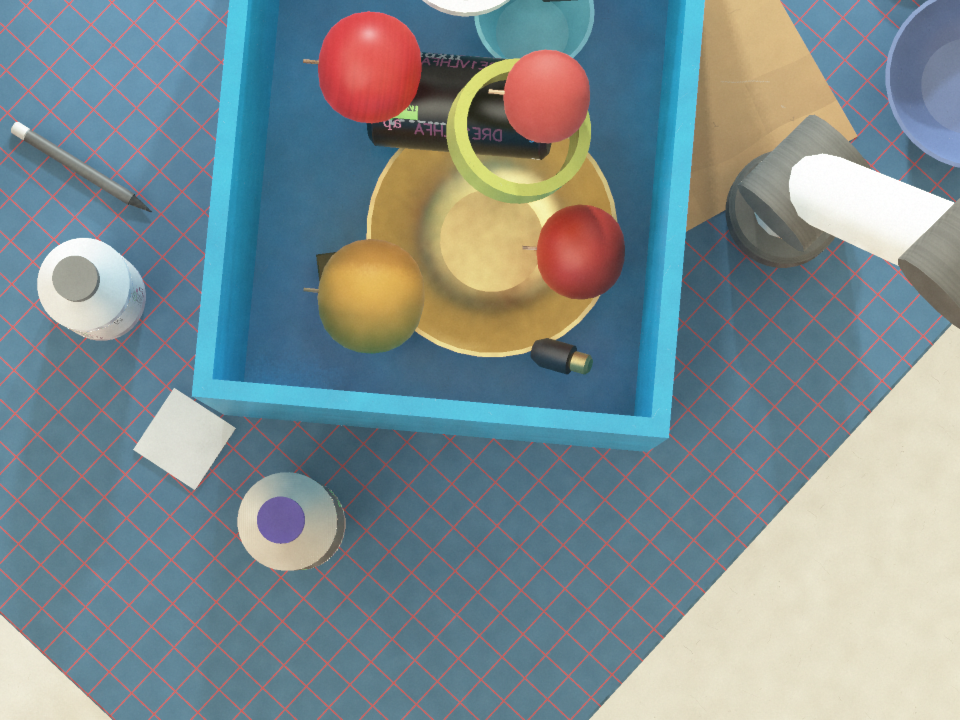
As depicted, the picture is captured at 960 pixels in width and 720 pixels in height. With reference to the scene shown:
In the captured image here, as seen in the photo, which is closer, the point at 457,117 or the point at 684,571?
the point at 457,117

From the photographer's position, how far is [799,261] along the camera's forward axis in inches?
75.47

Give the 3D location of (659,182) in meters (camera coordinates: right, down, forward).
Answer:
(0.122, -0.121, 1.868)

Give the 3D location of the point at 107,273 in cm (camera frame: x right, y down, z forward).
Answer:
(-25.0, -5.8, 184.0)

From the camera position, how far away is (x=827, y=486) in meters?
2.599

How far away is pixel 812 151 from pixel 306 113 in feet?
1.262

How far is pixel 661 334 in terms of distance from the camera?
1.724 m

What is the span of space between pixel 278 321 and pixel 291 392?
0.227 metres

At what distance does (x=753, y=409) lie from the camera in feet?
6.370

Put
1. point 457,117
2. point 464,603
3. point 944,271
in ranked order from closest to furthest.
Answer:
point 944,271
point 457,117
point 464,603

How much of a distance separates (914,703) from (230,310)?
40.73 inches

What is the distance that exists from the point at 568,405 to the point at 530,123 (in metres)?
0.259

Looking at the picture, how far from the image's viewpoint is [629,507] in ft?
6.354

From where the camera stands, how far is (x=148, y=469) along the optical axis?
6.361 feet

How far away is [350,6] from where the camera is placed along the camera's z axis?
1959 millimetres

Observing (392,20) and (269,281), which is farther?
(269,281)

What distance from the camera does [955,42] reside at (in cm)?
195.7
